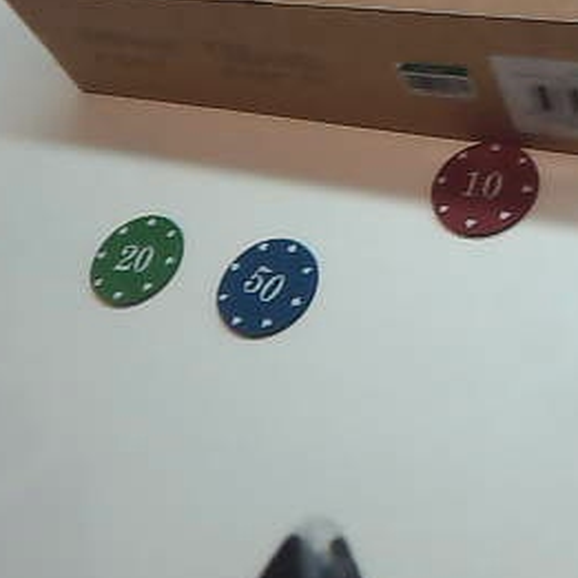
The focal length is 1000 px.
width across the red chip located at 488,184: 3.8 cm
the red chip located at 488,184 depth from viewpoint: 35.5 cm
